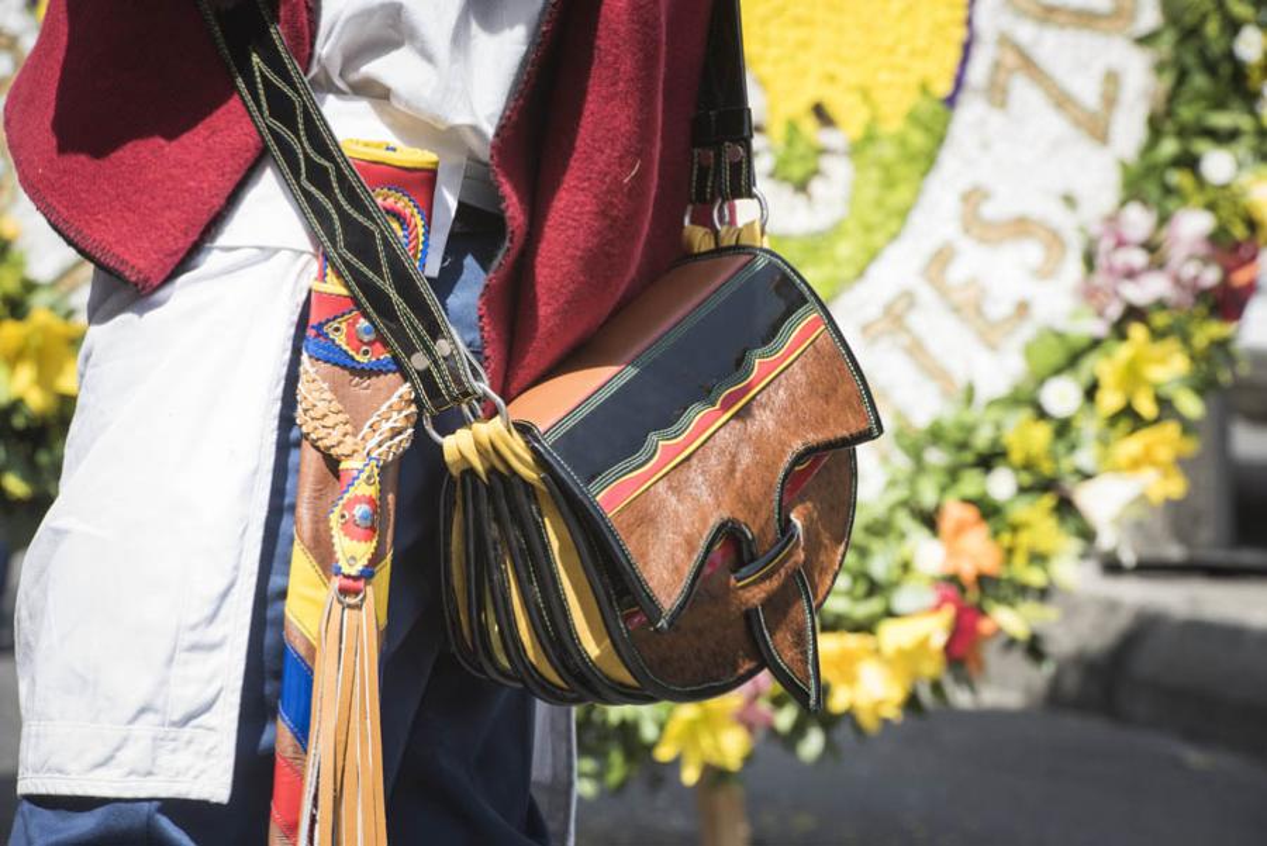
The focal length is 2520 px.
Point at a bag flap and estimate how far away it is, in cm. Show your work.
Location: (698, 417)
Edges: (603, 527), (805, 285)
Span in the image = √((805 - 603)² + (527 - 285)²) = 315 px
Real span ≈ 22.0 cm
Distance = focal length · real span / span in the image = 2520 · 22.0 / 315 = 176.0 cm
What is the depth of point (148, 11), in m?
1.70
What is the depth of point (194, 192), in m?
1.67
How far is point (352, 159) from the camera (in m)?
1.69
